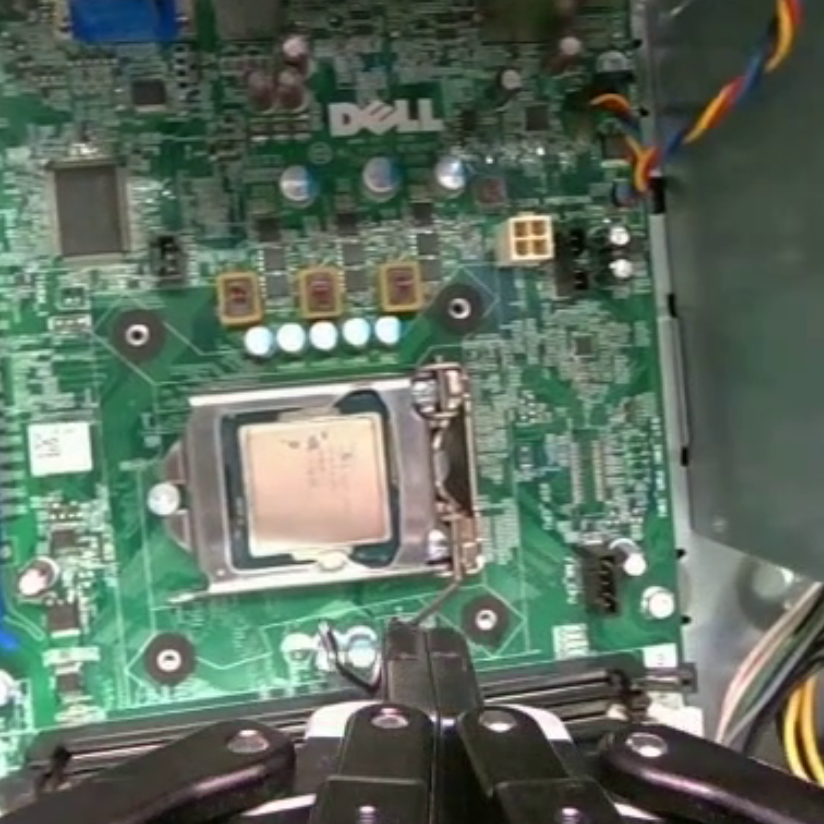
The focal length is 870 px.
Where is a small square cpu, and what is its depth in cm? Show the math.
Pixel: (314, 482)
Edge pixels: (243, 491), (386, 476)
Span in the image = sqrt((386 - 243)^2 + (491 - 476)^2) = 144 px
Real span: about 3.3 cm
Distance from the camera = focal length * real span / span in the image = 870 * 3.3 / 144 = 19.9 cm
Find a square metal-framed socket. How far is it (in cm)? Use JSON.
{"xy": [214, 421], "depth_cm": 19.7}
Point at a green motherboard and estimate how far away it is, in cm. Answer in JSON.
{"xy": [127, 134], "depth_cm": 19.7}
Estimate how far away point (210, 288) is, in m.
0.200
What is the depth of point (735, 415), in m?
0.199
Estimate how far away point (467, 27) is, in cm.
20.6
